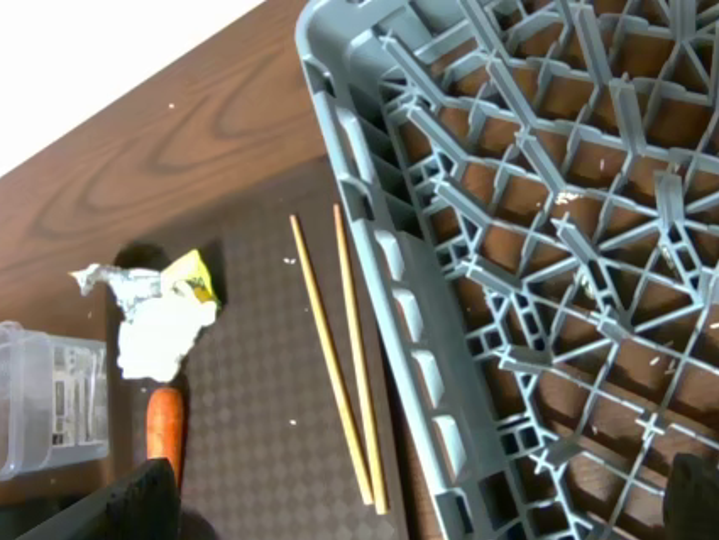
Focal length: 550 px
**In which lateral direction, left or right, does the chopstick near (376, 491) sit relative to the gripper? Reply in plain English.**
I'd say left.

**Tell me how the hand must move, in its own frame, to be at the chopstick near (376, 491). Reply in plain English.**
Shift 3.7 cm left, 21.5 cm down and 22.9 cm forward.

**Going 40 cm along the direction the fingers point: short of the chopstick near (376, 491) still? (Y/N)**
N

